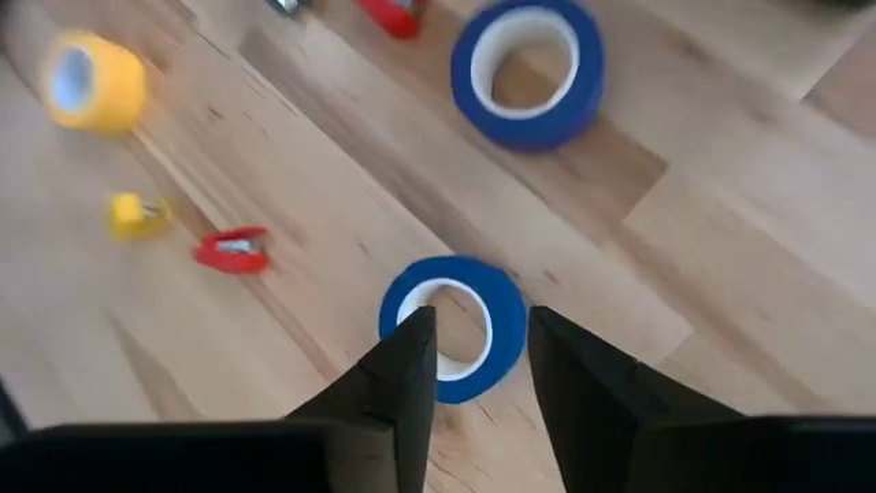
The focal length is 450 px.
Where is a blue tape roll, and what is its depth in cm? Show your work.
Pixel: (515, 22)
Opposite edges: (452, 76), (602, 76)
Size in the image = 602 - 452 = 150 px
Real size ~ 5.9 cm
Depth = focal length * real size / size in the image = 450 * 5.9 / 150 = 17.7 cm
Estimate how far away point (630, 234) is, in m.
0.18
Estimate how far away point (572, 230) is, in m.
0.19
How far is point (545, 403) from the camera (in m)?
0.09
